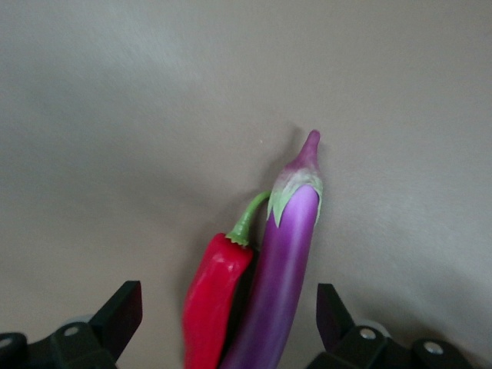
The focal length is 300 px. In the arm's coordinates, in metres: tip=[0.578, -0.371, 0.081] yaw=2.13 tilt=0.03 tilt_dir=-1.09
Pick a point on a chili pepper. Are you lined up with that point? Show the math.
Chili pepper: pixel (211, 297)
Going straight down, the gripper lands at: (235, 272)
Error right in the image ≈ -0.018 m
Error up in the image ≈ -0.019 m
Image right, in the arm's axes = (cos(yaw), sin(yaw)) = (cos(2.13), sin(2.13)) = (-0.531, 0.848)
Image up, in the arm's axes = (-sin(yaw), cos(yaw)) = (-0.848, -0.531)
Move = error right · image right + error up · image up = -0.018 · (-0.531, 0.848) + (-0.019) · (-0.848, -0.531) = (0.026, -0.005) m
Goal = tip + move = (0.578, -0.371) + (0.026, -0.005) = (0.604, -0.376) m
Length of the move = √(0.026² + (-0.005)²) = 0.026 m
Lined up (within 0.02 m)? 0.026 ≥ 0.02, so no
